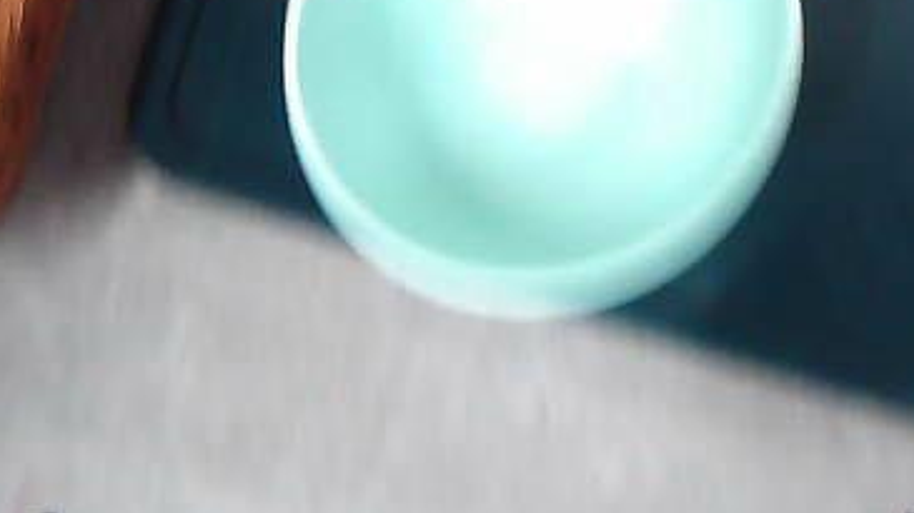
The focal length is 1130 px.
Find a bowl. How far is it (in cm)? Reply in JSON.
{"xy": [542, 33], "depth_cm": 31.4}
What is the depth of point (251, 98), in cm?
33.6
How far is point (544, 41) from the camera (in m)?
0.31
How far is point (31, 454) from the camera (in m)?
0.34
